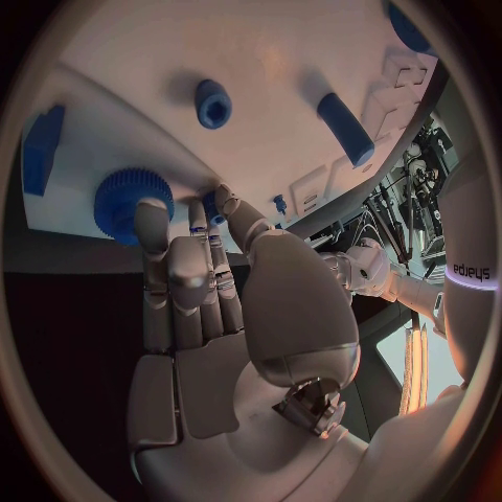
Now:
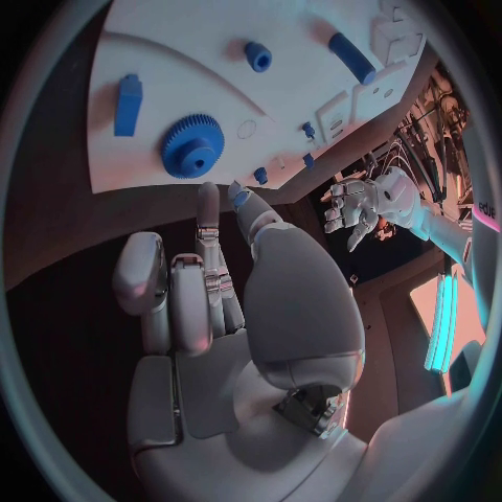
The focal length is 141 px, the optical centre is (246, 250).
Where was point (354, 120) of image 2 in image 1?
[328, 195]
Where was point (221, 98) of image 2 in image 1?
[173, 152]
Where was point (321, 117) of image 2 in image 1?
[295, 191]
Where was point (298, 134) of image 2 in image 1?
[268, 206]
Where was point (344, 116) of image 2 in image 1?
[320, 191]
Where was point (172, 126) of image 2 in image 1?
[112, 174]
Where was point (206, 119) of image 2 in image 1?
[151, 176]
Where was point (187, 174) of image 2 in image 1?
[122, 240]
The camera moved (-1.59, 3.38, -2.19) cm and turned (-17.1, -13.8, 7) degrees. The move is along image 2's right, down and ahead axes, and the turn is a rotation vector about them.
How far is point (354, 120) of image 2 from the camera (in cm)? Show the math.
In image 1: (328, 195)
Lens distortion: too large to triangulate
Depth ≈ 18.5 cm
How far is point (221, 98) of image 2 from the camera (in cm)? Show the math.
In image 1: (173, 152)
Lens distortion: too large to triangulate
Depth ≈ 9.1 cm
